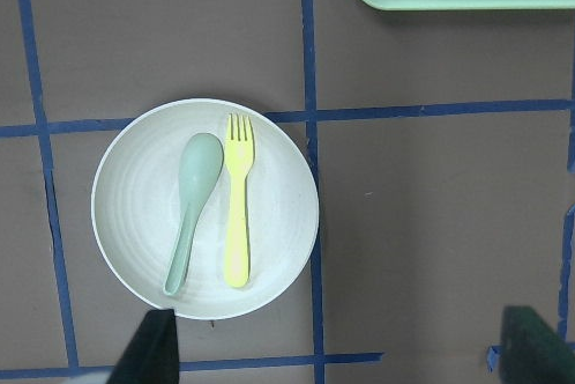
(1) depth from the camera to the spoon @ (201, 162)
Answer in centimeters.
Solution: approximately 48 centimeters
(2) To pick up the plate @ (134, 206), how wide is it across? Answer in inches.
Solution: approximately 8 inches
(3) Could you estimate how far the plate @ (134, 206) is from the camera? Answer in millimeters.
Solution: approximately 492 millimeters
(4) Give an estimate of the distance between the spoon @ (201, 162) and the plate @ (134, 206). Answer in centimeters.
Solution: approximately 8 centimeters
